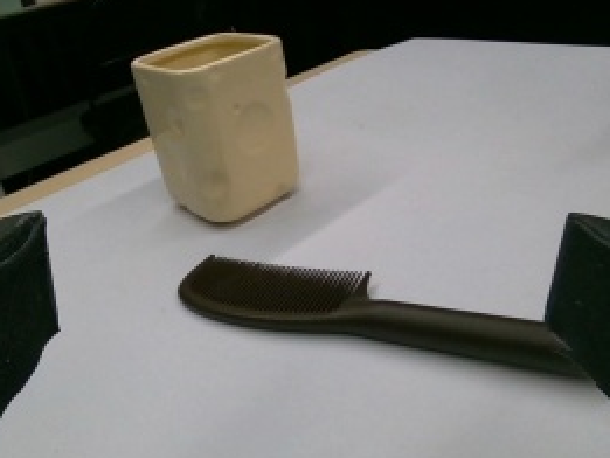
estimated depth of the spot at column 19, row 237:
8.0 cm
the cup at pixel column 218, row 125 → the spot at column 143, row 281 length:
10.6 cm
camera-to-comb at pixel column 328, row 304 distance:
25.6 cm
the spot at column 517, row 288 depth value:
26.3 cm
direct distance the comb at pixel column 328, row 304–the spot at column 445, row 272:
7.0 cm
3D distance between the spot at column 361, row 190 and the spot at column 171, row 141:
13.7 cm
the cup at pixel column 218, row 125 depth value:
30.7 cm
